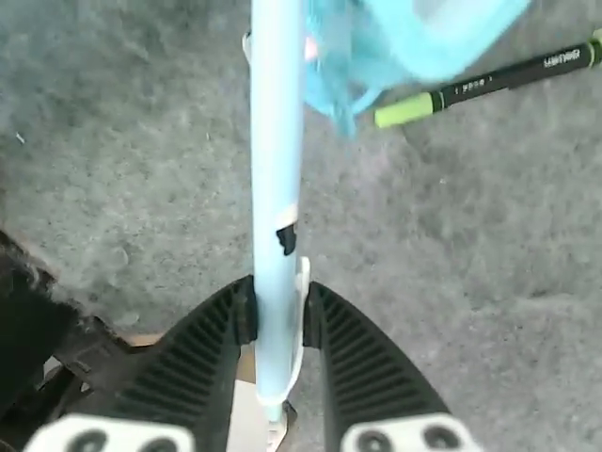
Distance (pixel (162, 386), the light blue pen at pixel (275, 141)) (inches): 2.3
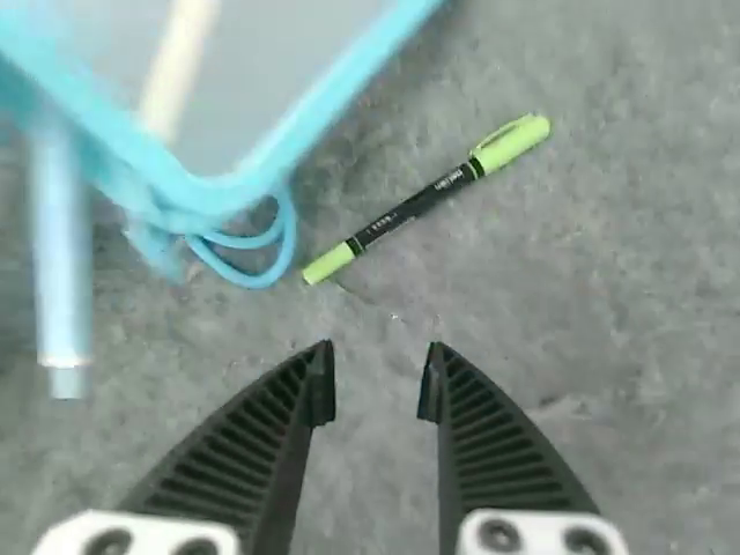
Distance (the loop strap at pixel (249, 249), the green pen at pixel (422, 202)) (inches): 3.4
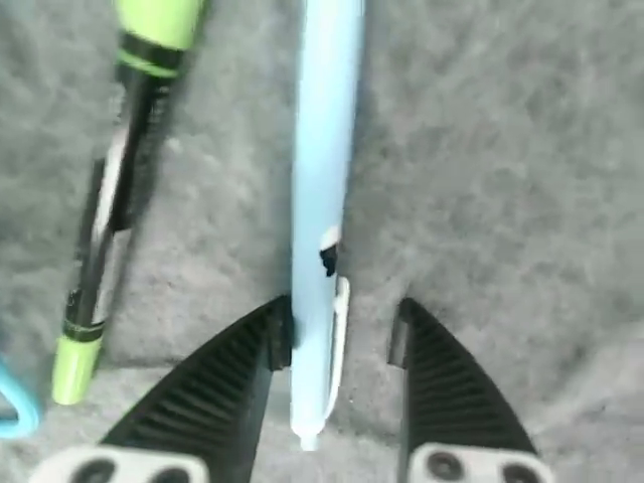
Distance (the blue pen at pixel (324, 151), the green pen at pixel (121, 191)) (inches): 1.8
